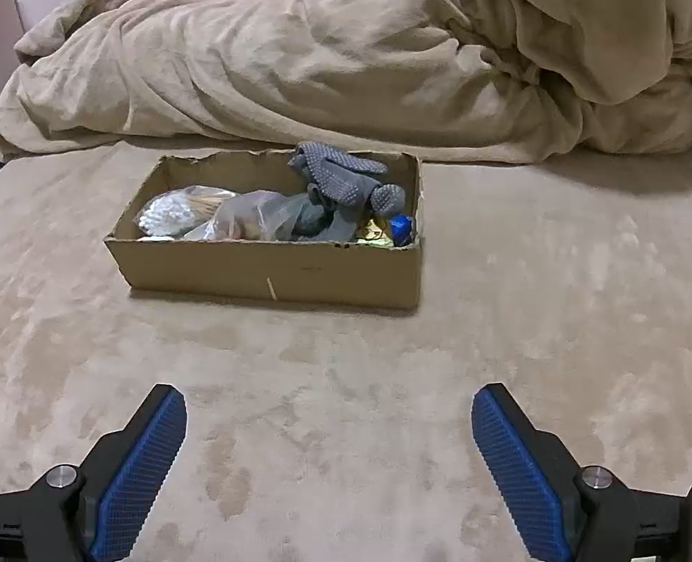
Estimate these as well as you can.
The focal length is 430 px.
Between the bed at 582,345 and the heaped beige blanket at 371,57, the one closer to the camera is the bed.
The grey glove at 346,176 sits 12.8 inches from the camera.
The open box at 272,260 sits 12.1 inches from the camera.
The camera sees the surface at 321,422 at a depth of 10.9 inches.
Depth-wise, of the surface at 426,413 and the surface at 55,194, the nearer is the surface at 426,413.
